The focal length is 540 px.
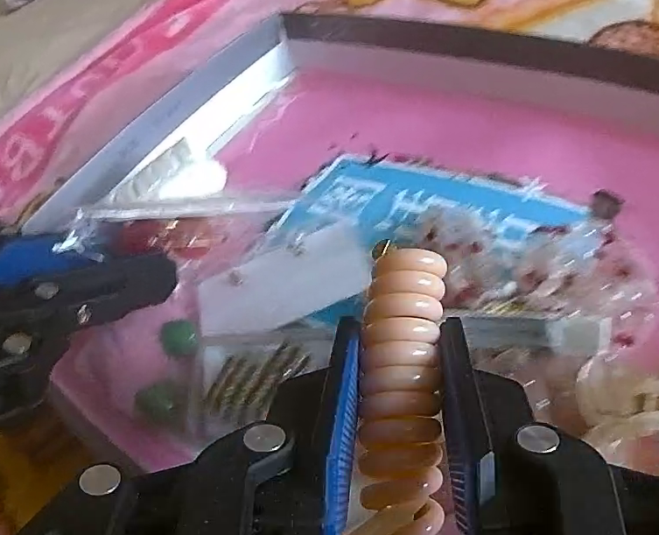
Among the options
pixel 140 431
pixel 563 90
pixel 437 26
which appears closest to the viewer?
pixel 140 431

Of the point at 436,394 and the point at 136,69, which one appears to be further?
the point at 136,69

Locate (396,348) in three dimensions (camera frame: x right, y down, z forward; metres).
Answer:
(0.014, 0.017, 0.110)

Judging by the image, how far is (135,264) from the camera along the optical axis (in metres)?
0.16

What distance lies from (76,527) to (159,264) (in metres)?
0.12

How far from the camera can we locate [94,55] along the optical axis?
42.0 cm

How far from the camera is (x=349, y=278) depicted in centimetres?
17.6

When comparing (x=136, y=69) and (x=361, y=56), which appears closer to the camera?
(x=361, y=56)

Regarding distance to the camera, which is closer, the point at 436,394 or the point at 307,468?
the point at 307,468

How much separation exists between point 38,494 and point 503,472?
0.18 meters

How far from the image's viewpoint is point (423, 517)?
4.19 inches

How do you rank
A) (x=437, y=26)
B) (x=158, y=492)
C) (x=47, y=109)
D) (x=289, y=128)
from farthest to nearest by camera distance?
(x=47, y=109)
(x=289, y=128)
(x=437, y=26)
(x=158, y=492)

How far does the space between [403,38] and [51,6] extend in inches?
28.65

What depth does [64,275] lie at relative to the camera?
0.473 feet

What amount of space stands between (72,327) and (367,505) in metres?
0.09

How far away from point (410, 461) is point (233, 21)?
37.4 cm

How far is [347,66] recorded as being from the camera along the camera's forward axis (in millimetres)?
283

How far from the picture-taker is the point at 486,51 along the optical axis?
0.23m

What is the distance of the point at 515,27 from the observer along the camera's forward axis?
28.4 cm

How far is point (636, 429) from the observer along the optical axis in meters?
0.11

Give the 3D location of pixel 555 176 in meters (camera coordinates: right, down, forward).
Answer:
(0.092, -0.036, 0.203)

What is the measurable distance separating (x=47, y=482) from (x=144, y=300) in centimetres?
8.8

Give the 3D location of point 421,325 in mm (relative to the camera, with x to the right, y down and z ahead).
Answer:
(19, 12, 113)
